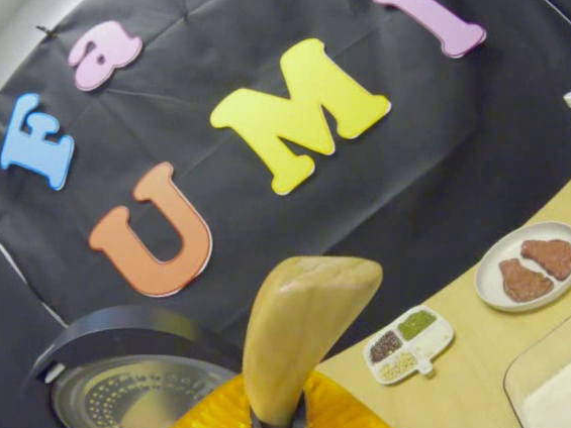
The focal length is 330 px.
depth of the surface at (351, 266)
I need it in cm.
Depth: 9.3 cm.
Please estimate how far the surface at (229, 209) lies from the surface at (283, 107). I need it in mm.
Approximately 299 mm.
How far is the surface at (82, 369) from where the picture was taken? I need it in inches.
6.6 in or so.
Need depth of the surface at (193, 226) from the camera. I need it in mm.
726 mm from the camera.
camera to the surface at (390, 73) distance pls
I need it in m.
Roughly 0.678 m from the viewpoint.
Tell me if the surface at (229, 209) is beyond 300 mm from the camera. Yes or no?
Yes.
